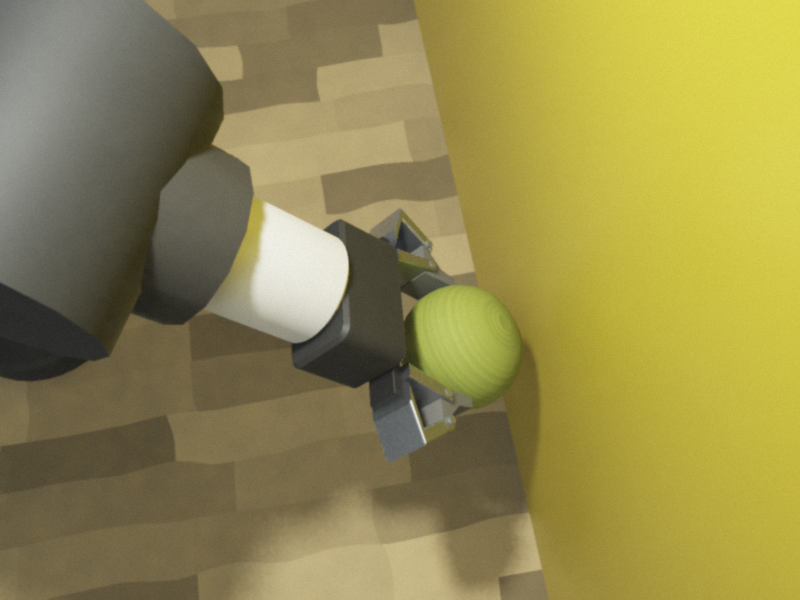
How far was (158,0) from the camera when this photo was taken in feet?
2.52

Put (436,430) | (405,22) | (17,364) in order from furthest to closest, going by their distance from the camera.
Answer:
(405,22), (17,364), (436,430)

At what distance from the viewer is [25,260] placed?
0.790 ft

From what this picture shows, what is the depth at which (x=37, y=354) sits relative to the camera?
588 millimetres

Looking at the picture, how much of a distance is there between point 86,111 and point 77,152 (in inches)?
0.58

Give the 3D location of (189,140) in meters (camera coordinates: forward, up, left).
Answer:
(0.295, 0.061, 0.081)

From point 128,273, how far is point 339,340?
106 mm

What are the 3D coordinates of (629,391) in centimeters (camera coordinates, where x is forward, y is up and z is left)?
(30.1, -3.6, -9.0)

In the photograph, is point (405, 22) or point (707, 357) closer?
point (707, 357)

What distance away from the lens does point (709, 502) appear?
0.24m

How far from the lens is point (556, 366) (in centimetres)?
41.4

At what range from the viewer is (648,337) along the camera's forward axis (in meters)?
0.27

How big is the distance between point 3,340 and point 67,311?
1.296 ft

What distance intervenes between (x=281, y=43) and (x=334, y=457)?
406 millimetres

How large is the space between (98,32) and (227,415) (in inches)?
15.20

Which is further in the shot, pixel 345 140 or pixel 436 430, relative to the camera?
pixel 345 140

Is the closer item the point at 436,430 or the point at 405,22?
the point at 436,430

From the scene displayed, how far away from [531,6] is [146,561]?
1.505 feet

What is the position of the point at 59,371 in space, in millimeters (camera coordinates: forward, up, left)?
(607, -57, 269)

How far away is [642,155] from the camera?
25.1 centimetres

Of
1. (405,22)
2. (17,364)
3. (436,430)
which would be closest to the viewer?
(436,430)

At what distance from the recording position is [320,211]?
67.2 cm

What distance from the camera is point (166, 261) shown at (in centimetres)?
29.3
